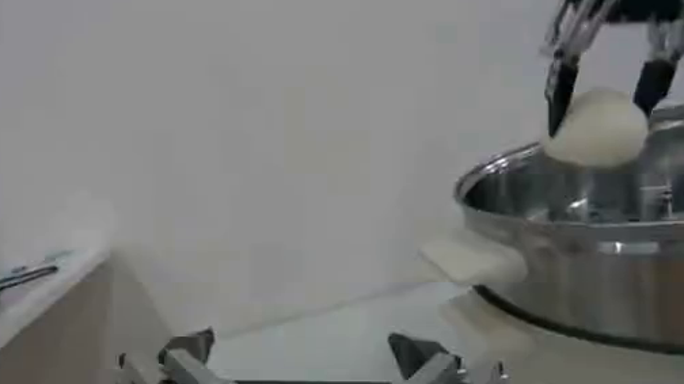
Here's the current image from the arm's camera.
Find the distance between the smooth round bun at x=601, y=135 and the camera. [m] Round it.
Its depth is about 0.34 m.
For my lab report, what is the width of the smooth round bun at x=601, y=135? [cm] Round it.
6 cm
